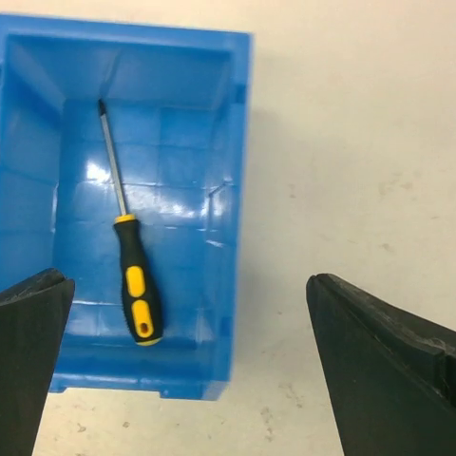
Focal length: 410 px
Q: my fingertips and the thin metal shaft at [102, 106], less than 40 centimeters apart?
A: yes
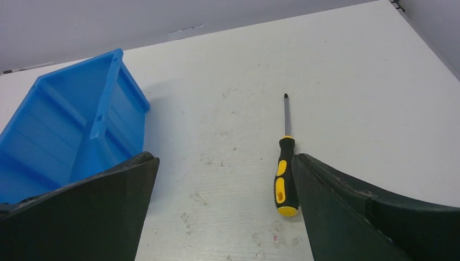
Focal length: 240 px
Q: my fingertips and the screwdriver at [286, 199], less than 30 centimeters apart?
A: yes
